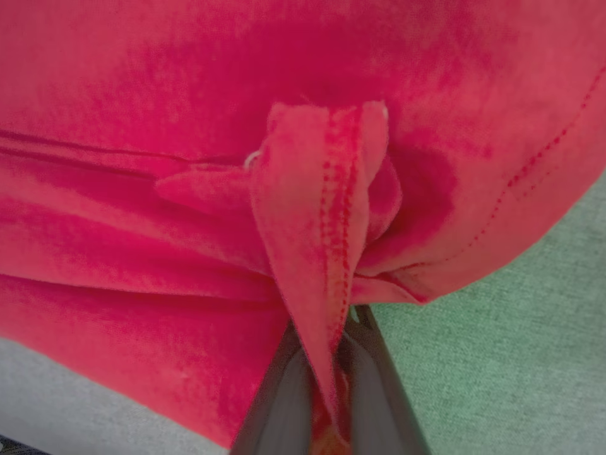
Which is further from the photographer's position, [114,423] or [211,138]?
[114,423]

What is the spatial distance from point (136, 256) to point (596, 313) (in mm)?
140

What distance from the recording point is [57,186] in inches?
3.90

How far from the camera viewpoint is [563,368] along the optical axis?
88mm

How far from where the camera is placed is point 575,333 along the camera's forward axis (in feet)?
0.278

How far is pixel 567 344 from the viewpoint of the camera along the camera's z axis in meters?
0.086

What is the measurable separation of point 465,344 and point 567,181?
0.055m

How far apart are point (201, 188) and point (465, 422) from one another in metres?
0.114

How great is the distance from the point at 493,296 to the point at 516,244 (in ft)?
0.057

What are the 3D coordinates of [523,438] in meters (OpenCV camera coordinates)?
(0.075, 0.072, 0.098)

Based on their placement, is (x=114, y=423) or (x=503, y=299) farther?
(x=114, y=423)

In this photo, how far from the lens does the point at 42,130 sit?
98 mm

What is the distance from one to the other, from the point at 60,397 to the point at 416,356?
0.152 meters

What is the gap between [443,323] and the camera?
9.2 cm

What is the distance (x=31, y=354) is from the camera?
0.438ft

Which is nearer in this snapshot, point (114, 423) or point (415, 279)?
point (415, 279)

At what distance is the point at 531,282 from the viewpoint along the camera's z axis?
83 mm

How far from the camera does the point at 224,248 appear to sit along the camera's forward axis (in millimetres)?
93

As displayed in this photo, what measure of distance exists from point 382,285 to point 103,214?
8.6 centimetres

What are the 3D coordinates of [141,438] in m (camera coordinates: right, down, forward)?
(-0.070, 0.092, 0.138)

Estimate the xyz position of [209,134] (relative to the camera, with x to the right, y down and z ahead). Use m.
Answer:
(-0.026, -0.026, 0.088)
